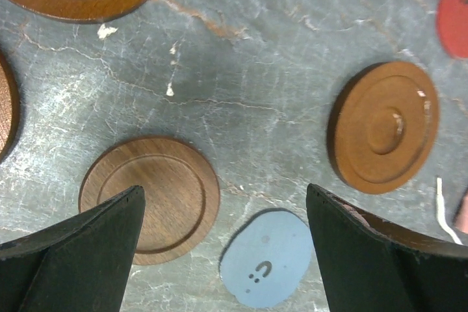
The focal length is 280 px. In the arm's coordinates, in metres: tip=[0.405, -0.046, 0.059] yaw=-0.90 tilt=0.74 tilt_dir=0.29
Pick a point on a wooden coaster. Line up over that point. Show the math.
Wooden coaster: at (155, 162)
Where the gripper would land: (203, 172)
Error right in the image ≈ -0.032 m
Error up in the image ≈ 0.009 m
Image right, in the arm's axes = (cos(yaw), sin(yaw)) = (cos(-0.90), sin(-0.90)) = (0.622, -0.783)
Image up, in the arm's axes = (-sin(yaw), cos(yaw)) = (0.783, 0.622)
Move = error right × image right + error up × image up = -0.032 × (0.622, -0.783) + 0.009 × (0.783, 0.622) = (-0.013, 0.031) m
Target = tip + move = (0.405, -0.046) + (-0.013, 0.031) = (0.392, -0.015) m
Length of the move = √((-0.013)² + 0.031²) = 0.034 m
Lined up to begin with (within 0.02 m)? 0.034 ≥ 0.02, so no
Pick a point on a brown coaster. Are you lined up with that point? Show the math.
Brown coaster: at (384, 118)
Where the gripper would land: (203, 172)
Error right in the image ≈ 0.151 m
Error up in the image ≈ 0.032 m
Image right, in the arm's axes = (cos(yaw), sin(yaw)) = (cos(-0.90), sin(-0.90)) = (0.622, -0.783)
Image up, in the arm's axes = (-sin(yaw), cos(yaw)) = (0.783, 0.622)
Move = error right × image right + error up × image up = 0.151 × (0.622, -0.783) + 0.032 × (0.783, 0.622) = (0.119, -0.098) m
Target = tip + move = (0.405, -0.046) + (0.119, -0.098) = (0.524, -0.144) m
Length of the move = √(0.119² + (-0.098)²) = 0.154 m
Lined up (within 0.02 m)? 0.154 ≥ 0.02, so no
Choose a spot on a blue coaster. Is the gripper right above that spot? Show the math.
Blue coaster: at (266, 260)
Where the gripper would land: (203, 172)
Error right in the image ≈ 0.051 m
Error up in the image ≈ -0.082 m
Image right, in the arm's axes = (cos(yaw), sin(yaw)) = (cos(-0.90), sin(-0.90)) = (0.622, -0.783)
Image up, in the arm's axes = (-sin(yaw), cos(yaw)) = (0.783, 0.622)
Move = error right × image right + error up × image up = 0.051 × (0.622, -0.783) + (-0.082) × (0.783, 0.622) = (-0.032, -0.091) m
Target = tip + move = (0.405, -0.046) + (-0.032, -0.091) = (0.373, -0.137) m
Length of the move = √((-0.032)² + (-0.091)²) = 0.096 m
Lined up (within 0.02 m)? 0.096 ≥ 0.02, so no
